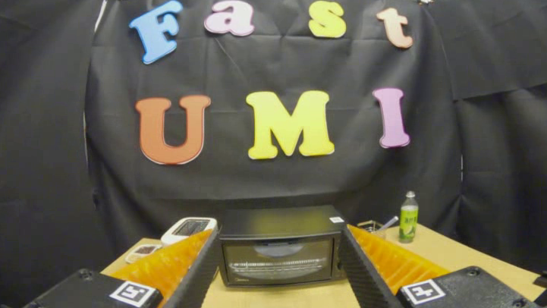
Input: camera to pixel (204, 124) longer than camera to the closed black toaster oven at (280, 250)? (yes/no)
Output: Yes.
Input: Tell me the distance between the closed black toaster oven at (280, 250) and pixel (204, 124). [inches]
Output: ~24.3in.
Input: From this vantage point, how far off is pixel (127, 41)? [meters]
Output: ~0.864m.
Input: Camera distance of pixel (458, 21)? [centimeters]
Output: ~79.2cm.
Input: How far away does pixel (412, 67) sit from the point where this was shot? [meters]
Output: ~0.965m.
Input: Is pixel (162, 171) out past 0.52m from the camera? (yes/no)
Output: Yes.
